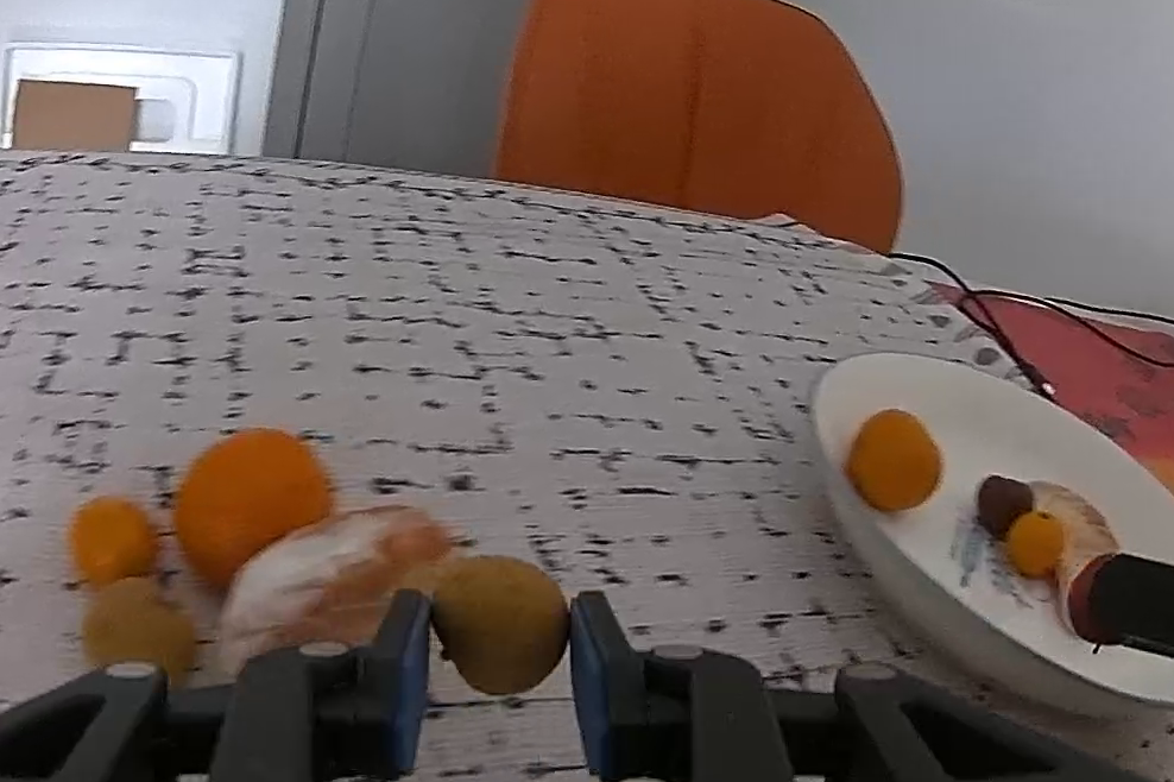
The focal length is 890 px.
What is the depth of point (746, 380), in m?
0.39
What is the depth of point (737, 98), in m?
0.84
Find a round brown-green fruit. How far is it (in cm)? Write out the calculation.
Pixel: (500, 620)
Endpoints: (500, 556), (500, 695)
Size in pixels = 695 - 556 = 139 px
True size ~ 2.2 cm
Depth = focal length * true size / size in pixels = 890 * 2.2 / 139 = 14.1 cm
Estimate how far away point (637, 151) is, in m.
0.80
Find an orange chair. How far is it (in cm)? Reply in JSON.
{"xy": [693, 109], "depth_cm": 83.8}
